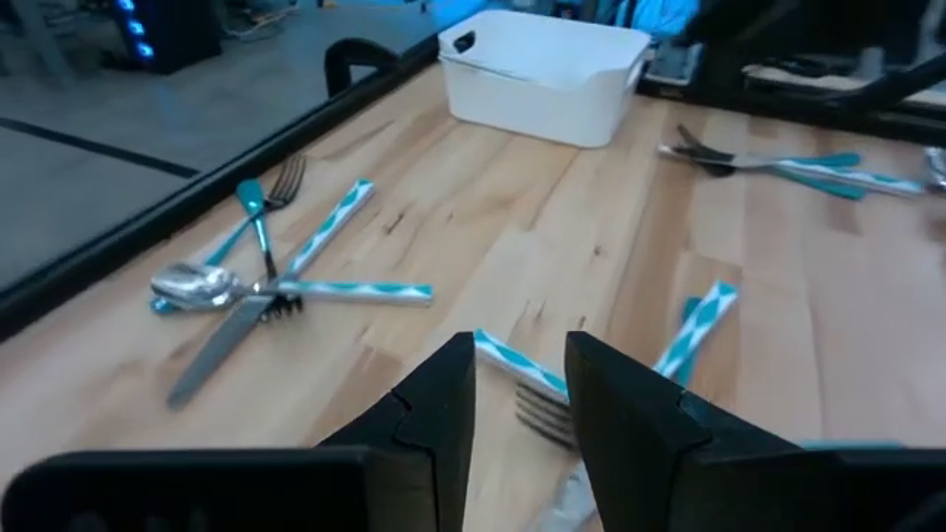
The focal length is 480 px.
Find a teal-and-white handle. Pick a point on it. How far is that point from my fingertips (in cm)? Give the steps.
Where the fingertips would meet: at (522, 354), depth ≈ 11.0 cm
Teal-and-white handle: at (373, 293), depth ≈ 31.0 cm
Forward = object depth - fingertip depth = 31.0 - 11.0 = 20.0 cm
Right of the fingertips ≈ -7.8 cm
Down from the fingertips ≈ -0.5 cm
Straight-line distance = √(forward² + right² + down²) = √(20.0² + (-7.8)² + (-0.5)²) = 21.5 cm
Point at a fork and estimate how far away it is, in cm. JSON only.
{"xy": [284, 192], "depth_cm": 40.5}
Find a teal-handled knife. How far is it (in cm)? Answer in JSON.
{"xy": [241, 319], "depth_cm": 29.6}
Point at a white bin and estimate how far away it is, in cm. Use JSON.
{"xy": [540, 89], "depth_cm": 45.8}
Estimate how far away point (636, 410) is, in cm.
7.0
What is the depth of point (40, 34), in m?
2.707
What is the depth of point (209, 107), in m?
2.598
